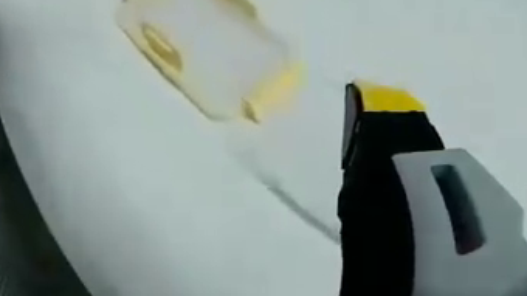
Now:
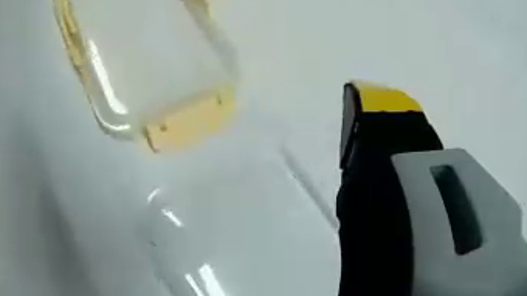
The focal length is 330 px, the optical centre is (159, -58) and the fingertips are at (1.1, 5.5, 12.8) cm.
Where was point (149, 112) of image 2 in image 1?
[242, 98]
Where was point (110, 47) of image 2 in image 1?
[197, 58]
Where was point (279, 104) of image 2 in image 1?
[332, 70]
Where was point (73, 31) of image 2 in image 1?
[168, 52]
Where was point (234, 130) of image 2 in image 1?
[307, 97]
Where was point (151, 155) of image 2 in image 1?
[253, 126]
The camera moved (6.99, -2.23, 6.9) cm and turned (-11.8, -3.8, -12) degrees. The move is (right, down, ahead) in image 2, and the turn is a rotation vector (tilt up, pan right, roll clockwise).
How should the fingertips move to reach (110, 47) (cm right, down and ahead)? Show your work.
Same point in image 1: (197, 58)
Lens distortion: small
Corrected for the turn = (197, 58) rotated by (11.8, 3.8, 12) degrees = (200, -6)
Shift in x = 200 − 110 = 90 px
Pixels from centre = 200 − 159 = 41 px
Depth = (focal length × move right − pixels from centre × move ahead) / shift = (330 × 6.99 − 41 × 6.9) / 90 = (2306.7 − 282.9) / 90 = 2023.8 / 90 = 22.5 cm
Right of the camera ≈ -3.5 cm
Down from the camera ≈ 7.5 cm
From the fingertips = (right, down, depth) − fingertips = (-3.5, 7.5, 22.5) − (1.1, 5.5, 12.8) = (-4.6, 2.0, 9.7) cm
Would the fingertips close on that exact spot? no
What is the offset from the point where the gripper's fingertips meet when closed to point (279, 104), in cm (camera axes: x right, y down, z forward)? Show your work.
Same point in image 1: (332, 70)
Lens distortion: too large to triangulate
Depth by eye ≈ 20.5 cm
Right of the camera ≈ 8.6 cm
Down from the camera ≈ 11.7 cm
From the fingertips = (right, down, depth) − fingertips = (8.6, 11.7, 20.5) − (1.1, 5.5, 12.8) = (7.5, 6.2, 7.7) cm
Would the fingertips close on that exact spot? no
